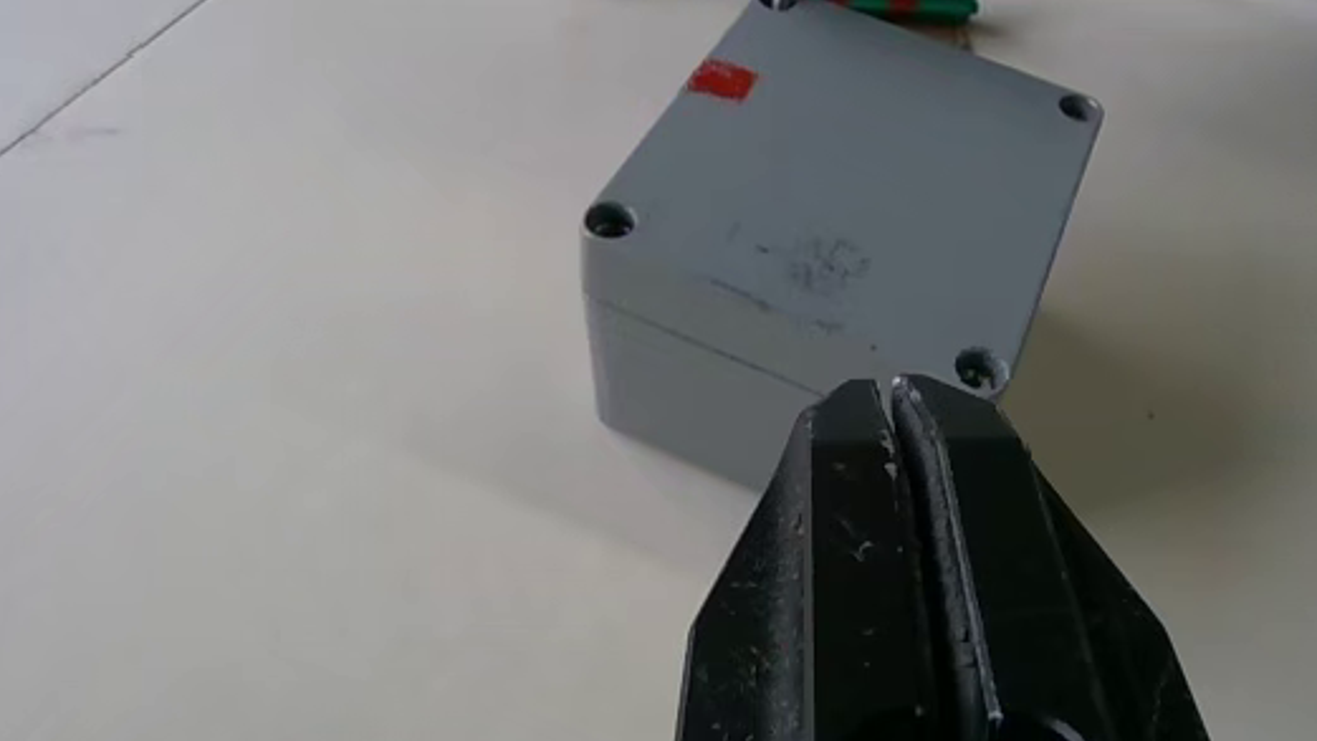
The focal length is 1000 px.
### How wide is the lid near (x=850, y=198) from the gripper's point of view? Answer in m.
0.071 m

